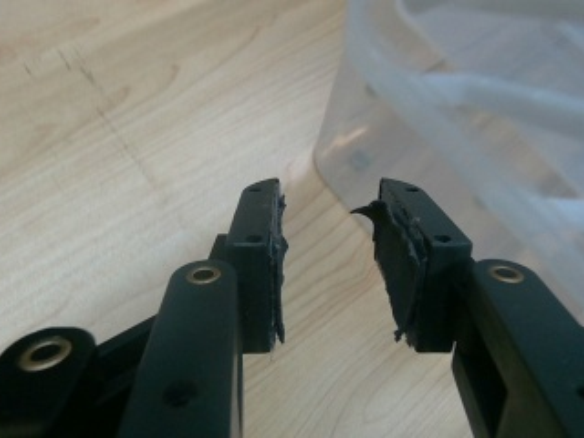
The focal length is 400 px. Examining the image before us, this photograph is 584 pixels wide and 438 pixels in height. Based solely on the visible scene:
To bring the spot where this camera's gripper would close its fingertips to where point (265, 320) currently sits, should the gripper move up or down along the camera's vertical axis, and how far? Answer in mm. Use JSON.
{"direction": "down", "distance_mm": 20}

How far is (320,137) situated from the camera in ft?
0.729

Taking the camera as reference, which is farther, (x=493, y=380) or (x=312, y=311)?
(x=312, y=311)

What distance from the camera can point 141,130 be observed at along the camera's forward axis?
22.8cm

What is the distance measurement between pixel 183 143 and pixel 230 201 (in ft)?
0.150

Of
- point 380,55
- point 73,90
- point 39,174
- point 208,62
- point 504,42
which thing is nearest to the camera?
point 380,55

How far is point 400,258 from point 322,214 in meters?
0.129

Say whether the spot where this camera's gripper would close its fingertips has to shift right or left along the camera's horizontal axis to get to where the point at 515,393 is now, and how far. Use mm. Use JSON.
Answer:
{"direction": "right", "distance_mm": 20}

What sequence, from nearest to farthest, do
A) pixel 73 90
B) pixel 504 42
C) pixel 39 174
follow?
pixel 39 174
pixel 73 90
pixel 504 42

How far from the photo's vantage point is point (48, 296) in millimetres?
189

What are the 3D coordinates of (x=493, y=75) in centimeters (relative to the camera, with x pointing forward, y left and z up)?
(28.4, -14.7, 10.4)

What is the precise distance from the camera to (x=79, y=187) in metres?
0.211

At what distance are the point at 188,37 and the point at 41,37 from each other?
88mm

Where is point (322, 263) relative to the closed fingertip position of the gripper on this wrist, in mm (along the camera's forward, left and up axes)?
(100, -4, -22)

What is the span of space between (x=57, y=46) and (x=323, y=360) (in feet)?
0.791

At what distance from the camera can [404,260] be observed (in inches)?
3.58

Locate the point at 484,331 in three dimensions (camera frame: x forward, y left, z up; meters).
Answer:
(0.068, -0.033, -0.019)

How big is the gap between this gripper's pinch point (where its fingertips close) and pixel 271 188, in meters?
0.021

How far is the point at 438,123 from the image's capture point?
0.429 feet

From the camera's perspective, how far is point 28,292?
18.8 cm

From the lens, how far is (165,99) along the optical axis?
0.782 feet

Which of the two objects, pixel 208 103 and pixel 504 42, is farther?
pixel 504 42

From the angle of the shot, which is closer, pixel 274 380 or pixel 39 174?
pixel 274 380

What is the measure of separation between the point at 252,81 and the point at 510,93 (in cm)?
18.3

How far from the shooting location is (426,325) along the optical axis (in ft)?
0.276

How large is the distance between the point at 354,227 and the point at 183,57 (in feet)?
0.501

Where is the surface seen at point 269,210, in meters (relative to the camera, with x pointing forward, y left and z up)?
(0.097, 0.006, 0.002)
